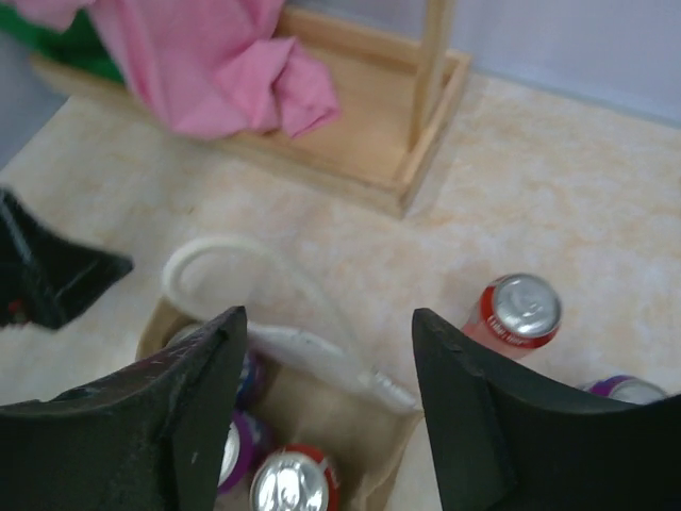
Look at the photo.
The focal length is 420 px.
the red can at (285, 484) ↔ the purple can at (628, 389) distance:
25.7 cm
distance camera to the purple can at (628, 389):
30.2 cm
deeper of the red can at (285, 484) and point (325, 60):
point (325, 60)
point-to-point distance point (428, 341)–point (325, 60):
57.5 cm
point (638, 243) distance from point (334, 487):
42.5 cm
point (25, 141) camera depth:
60.5 cm
